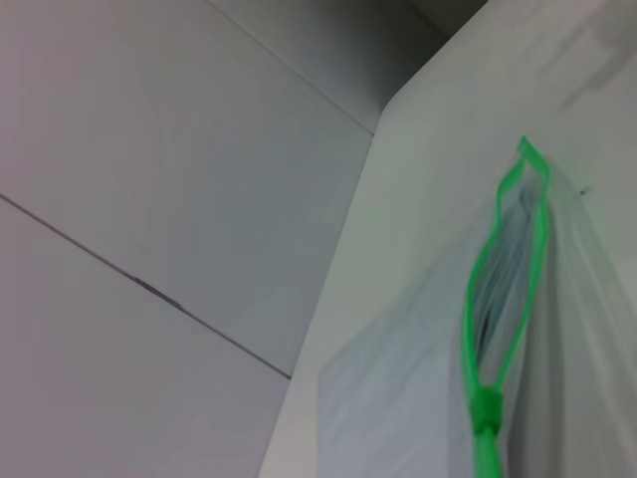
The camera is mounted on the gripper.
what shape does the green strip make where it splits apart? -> a narrow, pointed loop
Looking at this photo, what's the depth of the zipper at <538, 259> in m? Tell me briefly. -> Roughly 0.350 metres from the viewpoint.
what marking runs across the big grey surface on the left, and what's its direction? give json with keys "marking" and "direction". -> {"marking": "thin dark seam lines", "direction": "diagonal"}
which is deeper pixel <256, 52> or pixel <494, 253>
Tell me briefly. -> Pixel <256, 52> is the farther one.
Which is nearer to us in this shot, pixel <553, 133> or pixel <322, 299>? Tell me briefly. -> Pixel <553, 133>, it seems.
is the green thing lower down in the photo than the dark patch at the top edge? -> yes, it's lower
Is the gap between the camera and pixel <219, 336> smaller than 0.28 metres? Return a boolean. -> False
